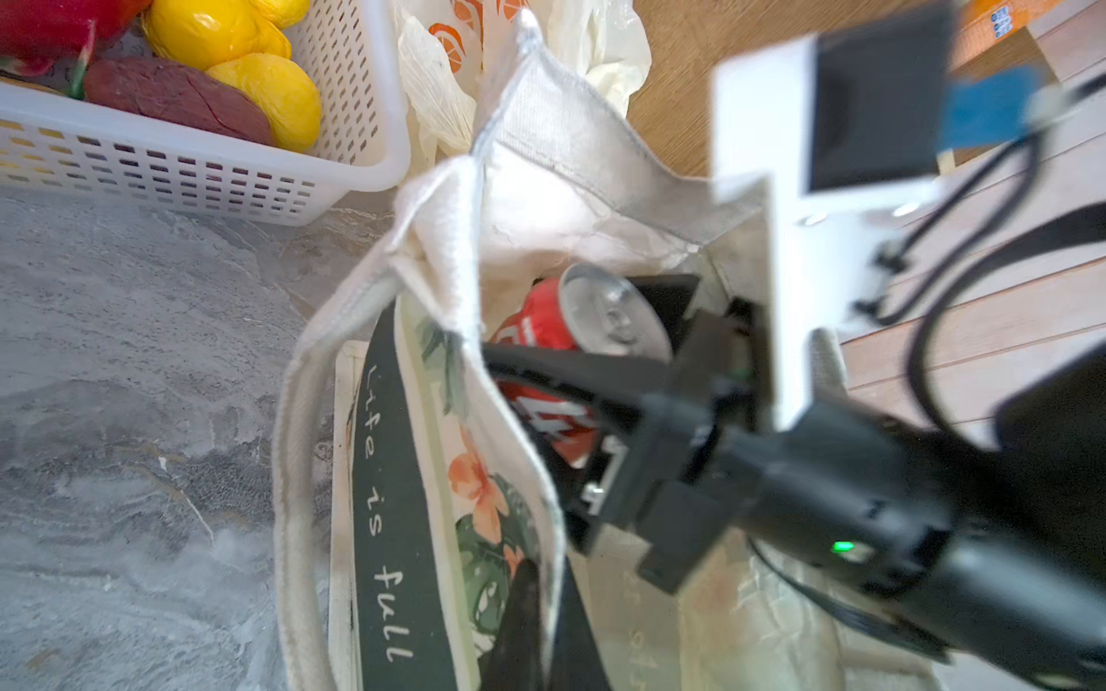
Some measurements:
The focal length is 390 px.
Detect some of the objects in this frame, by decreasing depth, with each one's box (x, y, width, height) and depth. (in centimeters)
white plastic basket: [0, 0, 410, 225], 27.0 cm
yellow lemon: [207, 53, 115, 100], 25.4 cm
yellow lemon: [142, 0, 149, 70], 23.4 cm
purple sweet potato: [84, 57, 191, 89], 19.6 cm

